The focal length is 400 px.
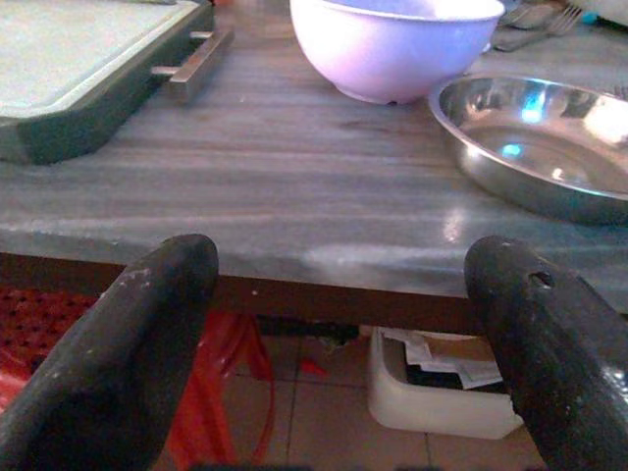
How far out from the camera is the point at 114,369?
58mm

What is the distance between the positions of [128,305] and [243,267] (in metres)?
0.101

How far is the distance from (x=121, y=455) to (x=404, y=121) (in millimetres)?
242

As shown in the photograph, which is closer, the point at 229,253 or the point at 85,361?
the point at 85,361

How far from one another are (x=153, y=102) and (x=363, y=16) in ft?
0.459

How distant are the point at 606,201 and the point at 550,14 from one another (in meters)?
0.478

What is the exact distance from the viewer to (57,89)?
21.2 cm

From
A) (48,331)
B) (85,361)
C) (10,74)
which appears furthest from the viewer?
(48,331)

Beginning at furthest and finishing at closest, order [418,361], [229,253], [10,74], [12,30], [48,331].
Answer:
[418,361]
[48,331]
[12,30]
[10,74]
[229,253]

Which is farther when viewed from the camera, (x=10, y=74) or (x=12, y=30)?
(x=12, y=30)

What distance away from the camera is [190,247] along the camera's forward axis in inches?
3.51

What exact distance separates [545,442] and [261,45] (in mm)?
370

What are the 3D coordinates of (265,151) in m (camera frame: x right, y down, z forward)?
(-0.029, -0.047, 0.220)

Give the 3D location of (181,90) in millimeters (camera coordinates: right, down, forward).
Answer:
(-86, -92, 249)

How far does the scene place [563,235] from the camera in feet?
0.596

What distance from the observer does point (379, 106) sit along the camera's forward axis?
0.901ft

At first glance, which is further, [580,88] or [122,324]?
[580,88]

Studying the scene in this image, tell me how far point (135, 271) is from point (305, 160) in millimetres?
151

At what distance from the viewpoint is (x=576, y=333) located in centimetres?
6.4

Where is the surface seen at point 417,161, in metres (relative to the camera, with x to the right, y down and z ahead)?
(0.056, -0.042, 0.223)

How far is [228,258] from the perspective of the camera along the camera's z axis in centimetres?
16.5

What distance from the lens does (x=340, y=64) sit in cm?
24.3

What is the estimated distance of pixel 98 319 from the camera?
0.208 feet
